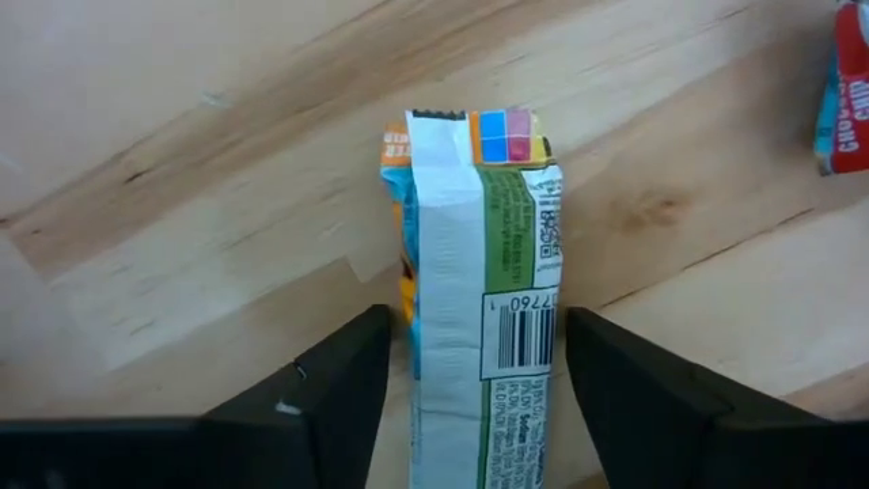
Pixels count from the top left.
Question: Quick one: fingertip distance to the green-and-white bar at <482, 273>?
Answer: Close to 1.0 inches.

